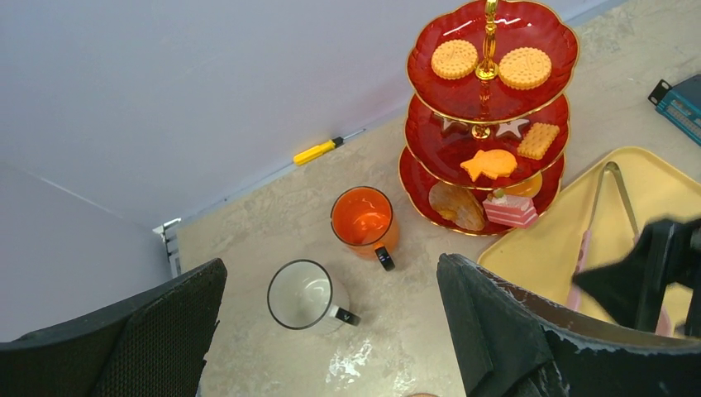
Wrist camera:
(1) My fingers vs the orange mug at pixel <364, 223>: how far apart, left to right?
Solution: The lateral move that lines the hand up with the orange mug at pixel <364, 223> is 2.1 cm right.
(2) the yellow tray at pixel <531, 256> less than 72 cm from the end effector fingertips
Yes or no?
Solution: yes
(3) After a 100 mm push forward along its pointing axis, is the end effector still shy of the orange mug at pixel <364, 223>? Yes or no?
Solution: yes
